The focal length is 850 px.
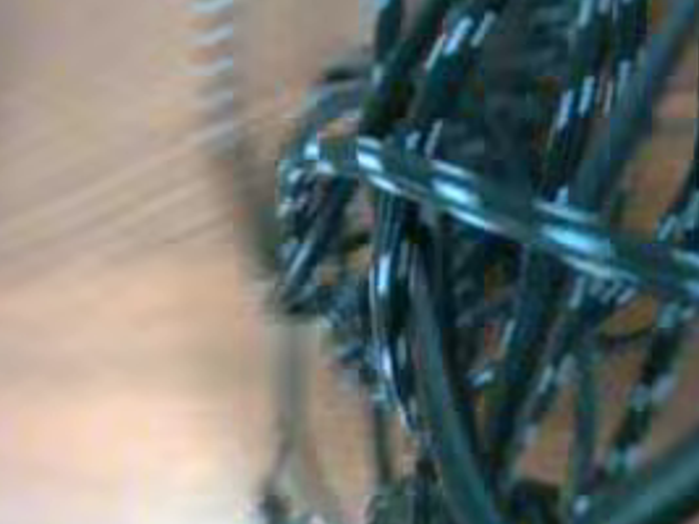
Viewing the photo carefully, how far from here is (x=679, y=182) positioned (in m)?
0.159

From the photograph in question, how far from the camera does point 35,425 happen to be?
33.6 centimetres

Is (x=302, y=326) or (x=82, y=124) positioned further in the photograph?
(x=82, y=124)

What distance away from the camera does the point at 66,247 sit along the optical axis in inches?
12.86

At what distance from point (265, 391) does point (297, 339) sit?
0.019m

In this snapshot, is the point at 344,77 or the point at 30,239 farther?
the point at 30,239

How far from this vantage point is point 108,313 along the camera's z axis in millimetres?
303

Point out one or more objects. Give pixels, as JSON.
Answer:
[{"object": "speckled cable", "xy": [511, 213]}]

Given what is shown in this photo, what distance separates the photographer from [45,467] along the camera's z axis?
328mm

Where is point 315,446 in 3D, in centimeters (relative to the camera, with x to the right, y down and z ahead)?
(-0.8, 4.8, 22.8)

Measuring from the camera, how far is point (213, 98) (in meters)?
0.267

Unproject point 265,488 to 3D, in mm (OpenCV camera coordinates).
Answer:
(-22, 61, 241)

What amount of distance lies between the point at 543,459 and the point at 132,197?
0.575 feet

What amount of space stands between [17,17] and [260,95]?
0.560ft

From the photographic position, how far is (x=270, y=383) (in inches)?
9.50

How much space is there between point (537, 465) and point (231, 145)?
5.28 inches

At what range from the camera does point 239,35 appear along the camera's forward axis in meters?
0.259

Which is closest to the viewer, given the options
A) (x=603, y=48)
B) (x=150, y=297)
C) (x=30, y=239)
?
(x=603, y=48)
